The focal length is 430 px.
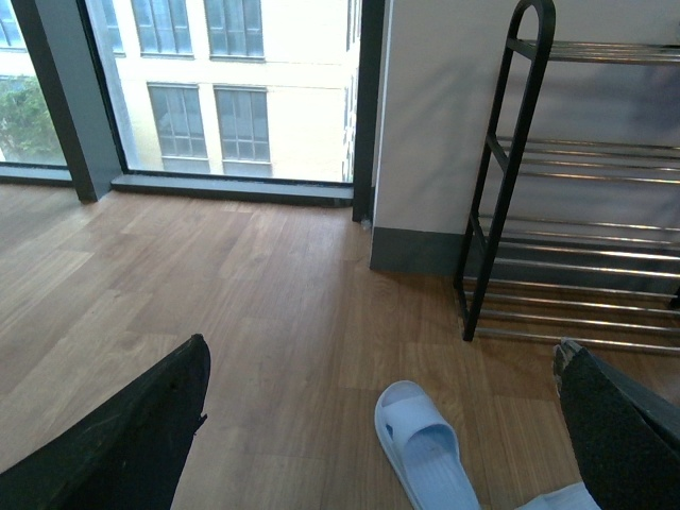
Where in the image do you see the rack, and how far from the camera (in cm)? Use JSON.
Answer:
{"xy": [511, 170], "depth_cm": 57.6}

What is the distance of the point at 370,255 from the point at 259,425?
0.52 m

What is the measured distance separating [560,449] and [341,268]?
0.57 metres

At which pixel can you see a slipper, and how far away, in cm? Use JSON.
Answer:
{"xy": [425, 451], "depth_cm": 57.8}

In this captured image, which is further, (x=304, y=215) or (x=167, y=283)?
(x=304, y=215)

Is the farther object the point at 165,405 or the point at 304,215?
the point at 304,215

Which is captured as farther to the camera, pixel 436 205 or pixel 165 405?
pixel 436 205

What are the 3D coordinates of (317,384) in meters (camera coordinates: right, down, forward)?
(-0.039, 0.206, 0.714)

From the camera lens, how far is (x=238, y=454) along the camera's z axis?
2.000 ft

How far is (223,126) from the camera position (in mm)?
1483

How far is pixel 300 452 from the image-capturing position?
2.016 ft

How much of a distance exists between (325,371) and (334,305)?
0.18m

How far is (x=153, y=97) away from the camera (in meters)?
1.45

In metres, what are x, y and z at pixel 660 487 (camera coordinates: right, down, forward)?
(0.052, 0.037, 0.069)

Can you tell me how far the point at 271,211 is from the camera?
1.27 meters

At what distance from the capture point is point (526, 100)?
20.63 inches

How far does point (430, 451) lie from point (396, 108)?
0.58 metres

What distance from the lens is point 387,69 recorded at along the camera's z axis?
74.6cm

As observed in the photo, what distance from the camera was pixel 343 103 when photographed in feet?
4.56
